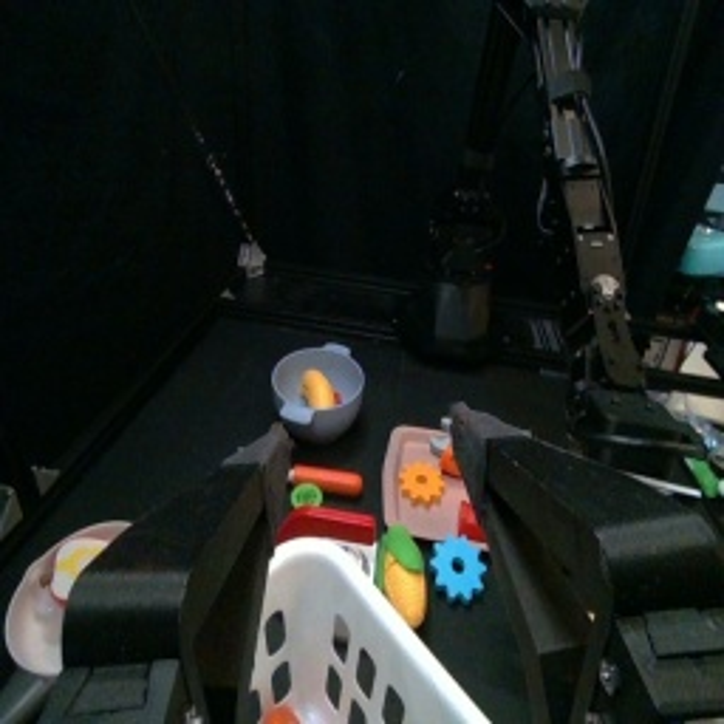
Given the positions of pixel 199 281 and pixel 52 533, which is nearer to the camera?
pixel 52 533

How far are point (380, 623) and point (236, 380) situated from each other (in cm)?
45.6

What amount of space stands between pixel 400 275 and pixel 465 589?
2.130 ft

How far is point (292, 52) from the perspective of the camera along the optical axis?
0.898 metres

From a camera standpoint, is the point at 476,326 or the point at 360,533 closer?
the point at 360,533

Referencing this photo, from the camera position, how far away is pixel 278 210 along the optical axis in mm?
1000

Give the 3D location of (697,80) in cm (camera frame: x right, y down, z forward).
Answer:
(60.8, -39.0, 79.9)

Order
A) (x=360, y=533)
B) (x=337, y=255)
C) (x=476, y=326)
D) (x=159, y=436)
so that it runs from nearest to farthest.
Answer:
1. (x=360, y=533)
2. (x=159, y=436)
3. (x=476, y=326)
4. (x=337, y=255)

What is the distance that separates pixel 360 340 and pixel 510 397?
0.854 feet

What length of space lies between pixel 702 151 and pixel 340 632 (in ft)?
3.010

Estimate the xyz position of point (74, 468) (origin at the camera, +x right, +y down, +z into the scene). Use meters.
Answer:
(-0.332, 0.088, 0.507)

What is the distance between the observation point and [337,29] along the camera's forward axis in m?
0.871

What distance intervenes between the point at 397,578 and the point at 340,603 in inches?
4.15

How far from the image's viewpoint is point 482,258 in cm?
72.5

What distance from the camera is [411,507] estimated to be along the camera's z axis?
0.516 metres

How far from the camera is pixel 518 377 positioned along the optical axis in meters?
0.736

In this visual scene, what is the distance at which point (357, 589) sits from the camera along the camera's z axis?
0.286 meters

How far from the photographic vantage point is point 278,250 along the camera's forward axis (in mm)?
1028

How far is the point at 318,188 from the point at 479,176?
394mm

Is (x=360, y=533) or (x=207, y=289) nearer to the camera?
(x=360, y=533)

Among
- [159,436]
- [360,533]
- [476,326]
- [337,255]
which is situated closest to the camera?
[360,533]

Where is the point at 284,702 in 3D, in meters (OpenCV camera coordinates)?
(-0.058, 0.187, 0.326)

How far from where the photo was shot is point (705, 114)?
795 mm
